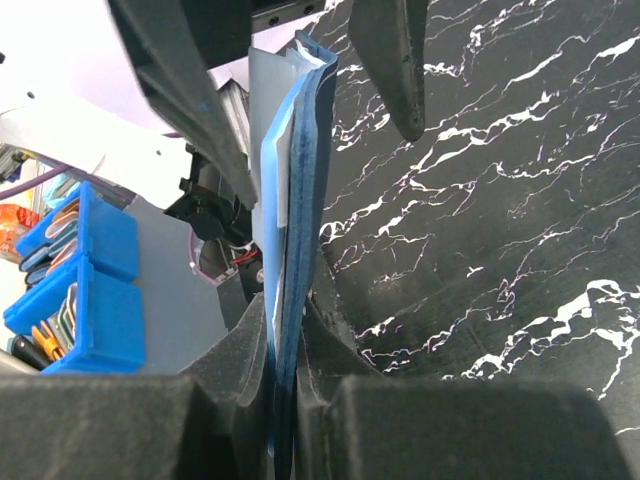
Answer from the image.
the spot at pixel 467,239 depth (from camera): 425 mm.
camera depth of the navy cover at 295,201: 85 mm.
viewer distance to the spot at pixel 552,152: 415 mm.
depth of the spot at pixel 183,259: 642 mm.
camera depth of the spot at pixel 622,406: 318 mm.
more distant of the spot at pixel 53,265 / the spot at pixel 368,164: The spot at pixel 53,265.
dist the spot at pixel 368,164 to the navy cover at 295,201: 452 mm.
